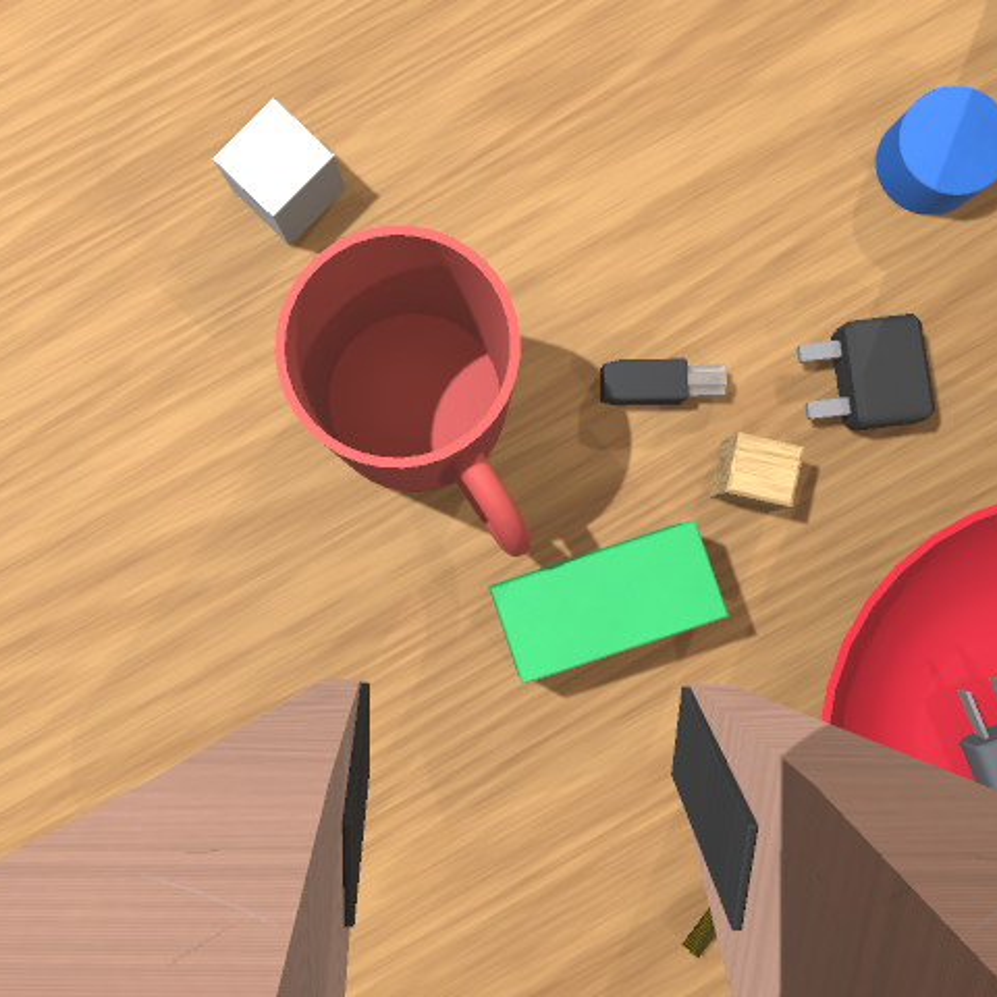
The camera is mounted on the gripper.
Input: How far is the cube near (x=281, y=171) from the end of the gripper fingers in millimetres? Roughly is fine.
Output: 299
Input: how far is the plug near (x=659, y=383) off the gripper centerline, left or right in millimetres? Roughly is fine. Use signs: + is left.
Output: -77
Input: The mug is on the left or the right of the end effector?
Output: left
Input: What distance along the pointing axis separates the jaws from the plug near (x=659, y=383) in millimetres? Roughly is fine.
Output: 269
Input: my fingertips and the spot at (x=437, y=983): how far apart in millimetres? Roughly is fine.
Output: 309
Input: For alignment with the block near (x=607, y=601), what lateral step should the arm take in millimetres? Roughly is fine. Count left as positive.
Output: -52
